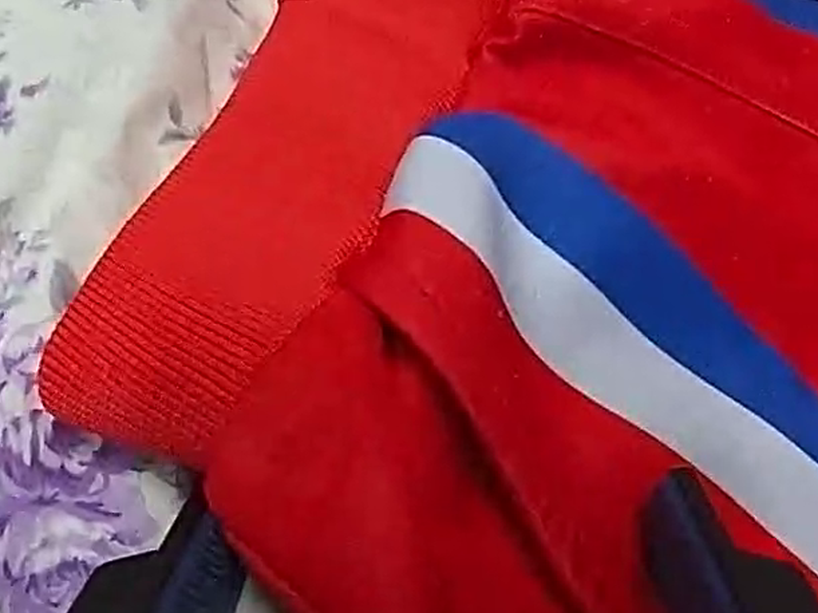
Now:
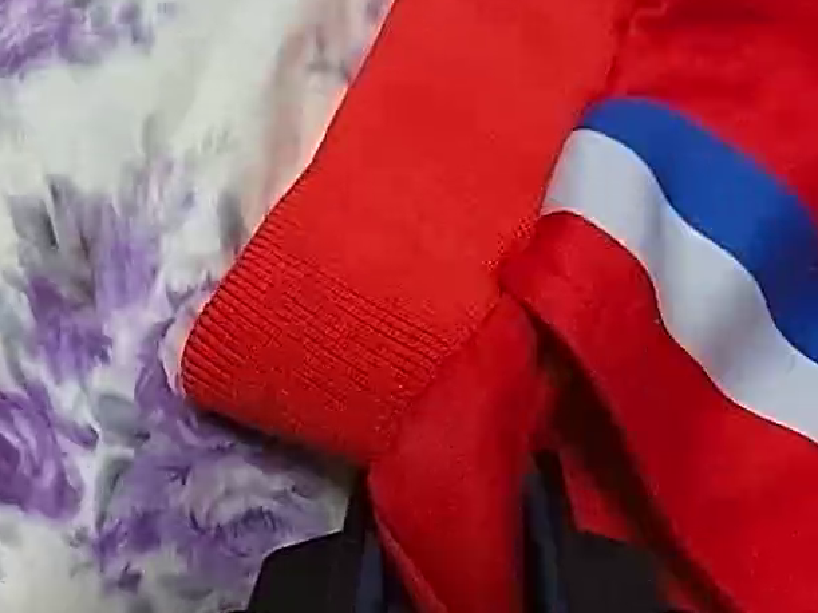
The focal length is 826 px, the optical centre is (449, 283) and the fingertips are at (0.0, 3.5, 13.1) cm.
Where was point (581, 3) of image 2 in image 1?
[434, 27]
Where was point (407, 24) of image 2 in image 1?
[263, 60]
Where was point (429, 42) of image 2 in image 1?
[279, 68]
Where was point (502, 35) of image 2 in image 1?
[350, 57]
